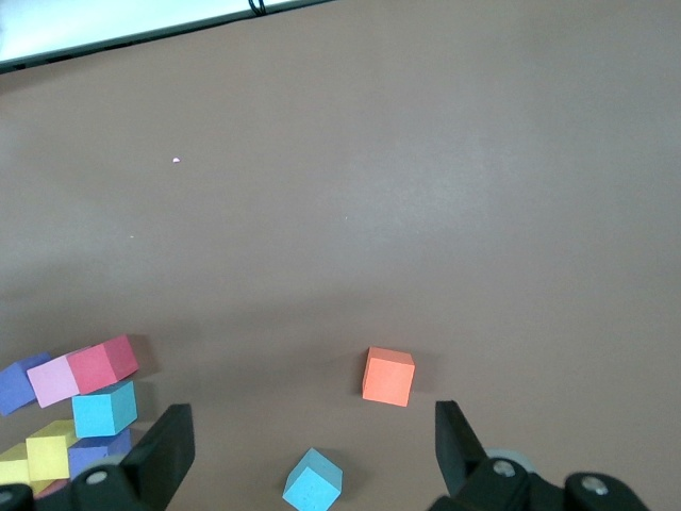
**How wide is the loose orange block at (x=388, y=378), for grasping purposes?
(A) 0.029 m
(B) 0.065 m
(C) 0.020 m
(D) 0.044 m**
B

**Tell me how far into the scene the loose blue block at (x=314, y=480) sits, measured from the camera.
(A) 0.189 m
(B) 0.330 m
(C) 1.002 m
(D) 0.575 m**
D

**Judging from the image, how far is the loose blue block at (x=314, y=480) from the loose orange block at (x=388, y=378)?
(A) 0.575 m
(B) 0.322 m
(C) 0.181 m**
C

